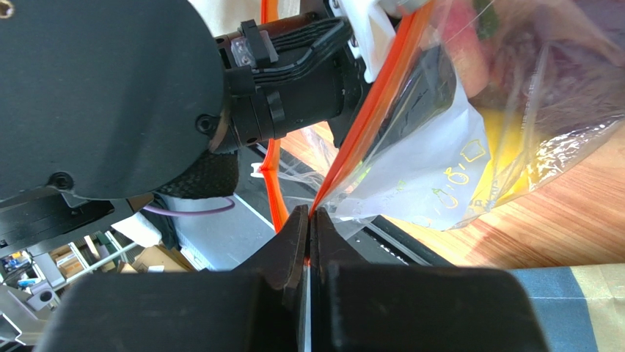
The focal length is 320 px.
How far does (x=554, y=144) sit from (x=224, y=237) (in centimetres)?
63.4

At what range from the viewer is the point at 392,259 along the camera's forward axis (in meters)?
0.388

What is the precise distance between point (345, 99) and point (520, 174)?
0.163 metres

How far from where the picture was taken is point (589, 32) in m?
0.194

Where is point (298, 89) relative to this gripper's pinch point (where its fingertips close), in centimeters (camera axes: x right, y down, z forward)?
(-0.4, -5.7, 0.1)

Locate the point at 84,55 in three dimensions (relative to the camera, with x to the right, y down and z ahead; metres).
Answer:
(-0.056, -0.030, 0.078)

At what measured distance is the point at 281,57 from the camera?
0.475 feet

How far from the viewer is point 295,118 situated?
0.514 feet

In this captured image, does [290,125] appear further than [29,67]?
Yes

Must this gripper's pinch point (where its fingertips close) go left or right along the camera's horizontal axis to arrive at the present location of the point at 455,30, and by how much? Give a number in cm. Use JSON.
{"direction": "right", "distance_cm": 10.1}

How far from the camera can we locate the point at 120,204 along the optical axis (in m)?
0.145

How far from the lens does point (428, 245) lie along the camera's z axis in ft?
1.135

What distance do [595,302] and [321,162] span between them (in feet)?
0.919

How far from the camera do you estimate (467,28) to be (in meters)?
0.217

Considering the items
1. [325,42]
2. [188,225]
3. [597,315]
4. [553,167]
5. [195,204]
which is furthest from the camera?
[188,225]

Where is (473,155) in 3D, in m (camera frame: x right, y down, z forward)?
(0.103, -0.012, 0.196)

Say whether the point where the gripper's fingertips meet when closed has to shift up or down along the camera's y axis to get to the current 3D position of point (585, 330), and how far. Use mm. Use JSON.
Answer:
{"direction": "down", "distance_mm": 82}

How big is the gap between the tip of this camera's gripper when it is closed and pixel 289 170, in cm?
30.8

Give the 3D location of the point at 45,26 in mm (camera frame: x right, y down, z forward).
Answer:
(-61, -34, 73)

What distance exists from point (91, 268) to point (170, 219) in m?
3.806

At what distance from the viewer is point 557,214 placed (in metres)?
0.247

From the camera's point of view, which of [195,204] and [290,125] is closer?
[290,125]

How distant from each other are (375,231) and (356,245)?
42mm

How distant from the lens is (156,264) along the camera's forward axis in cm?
131.3

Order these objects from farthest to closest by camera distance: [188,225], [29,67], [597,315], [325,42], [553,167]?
[188,225], [553,167], [597,315], [325,42], [29,67]
